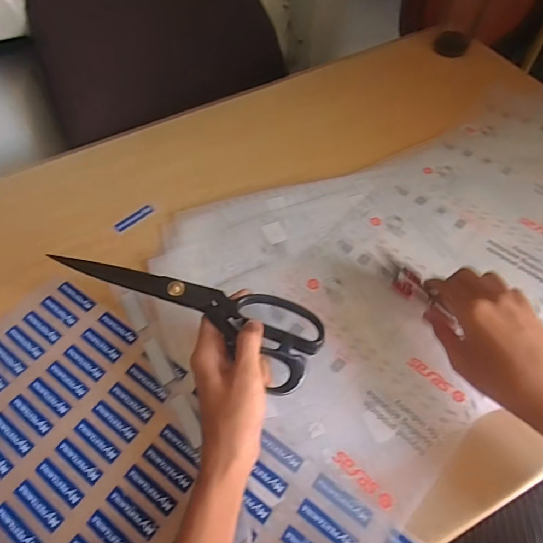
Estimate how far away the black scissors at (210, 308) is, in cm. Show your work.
Edge pixels: (50, 254), (281, 396)
Real size across the view ≈ 23.4 cm
Size in the image = √((281 − 50)² + (396 − 254)²) = 271 px
Focal length ≈ 430 px
Distance from the camera = focal length × real size / size in the image = 430 × 23.4 / 271 = 37.1 cm
